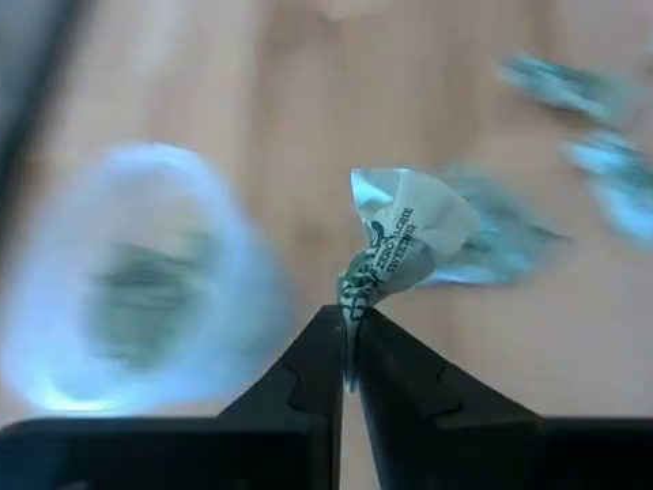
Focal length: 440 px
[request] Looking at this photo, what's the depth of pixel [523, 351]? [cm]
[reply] around 17.7 centimeters
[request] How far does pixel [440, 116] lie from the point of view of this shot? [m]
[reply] around 0.231 meters
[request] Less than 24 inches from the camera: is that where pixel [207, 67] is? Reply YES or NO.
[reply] YES
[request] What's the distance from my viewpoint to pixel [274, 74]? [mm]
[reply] around 292 millimeters
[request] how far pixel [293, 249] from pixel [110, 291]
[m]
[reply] around 0.091 meters
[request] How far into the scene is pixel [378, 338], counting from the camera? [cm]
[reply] around 8.6 centimeters
